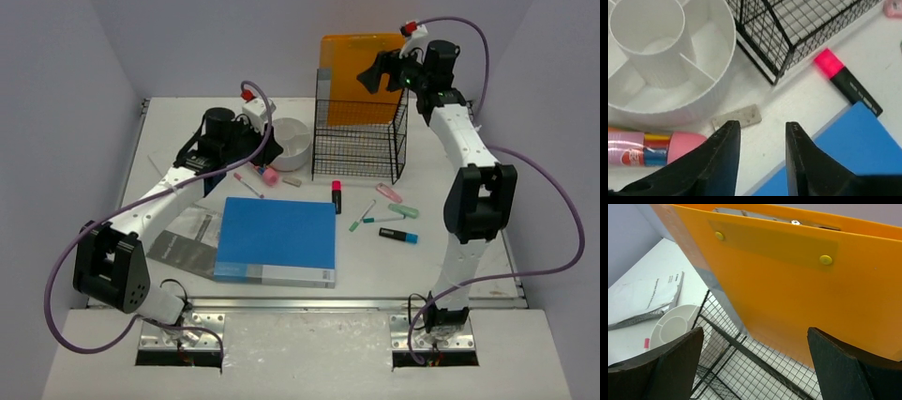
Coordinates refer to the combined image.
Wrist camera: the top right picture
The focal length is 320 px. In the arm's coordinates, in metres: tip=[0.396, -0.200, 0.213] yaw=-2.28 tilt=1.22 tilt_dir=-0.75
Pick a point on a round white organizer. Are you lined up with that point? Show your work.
Round white organizer: at (650, 39)
Spot straight below the gripper: (746, 171)
Error right in the image ≈ -0.098 m
Error up in the image ≈ 0.112 m
Image right, in the arm's axes = (cos(yaw), sin(yaw)) = (cos(-2.28), sin(-2.28)) = (-0.651, -0.759)
Image up, in the arm's axes = (-sin(yaw), cos(yaw)) = (0.759, -0.651)
Move = error right · image right + error up · image up = -0.098 · (-0.651, -0.759) + 0.112 · (0.759, -0.651) = (0.149, 0.001) m
Goal = tip + move = (0.396, -0.200) + (0.149, 0.001) = (0.545, -0.199) m
Length of the move = √(0.149² + 0.001²) = 0.149 m
Lined up (within 0.02 m)? 0.149 ≥ 0.02, so no
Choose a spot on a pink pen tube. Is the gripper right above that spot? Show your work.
Pink pen tube: at (634, 145)
Spot straight below the gripper: (746, 171)
Error right in the image ≈ -0.111 m
Error up in the image ≈ 0.019 m
Image right, in the arm's axes = (cos(yaw), sin(yaw)) = (cos(-2.28), sin(-2.28)) = (-0.651, -0.759)
Image up, in the arm's axes = (-sin(yaw), cos(yaw)) = (0.759, -0.651)
Move = error right · image right + error up · image up = -0.111 · (-0.651, -0.759) + 0.019 · (0.759, -0.651) = (0.087, 0.072) m
Goal = tip + move = (0.396, -0.200) + (0.087, 0.072) = (0.483, -0.128) m
Length of the move = √(0.087² + 0.072²) = 0.113 m
Lined up (within 0.02 m)? 0.113 ≥ 0.02, so no
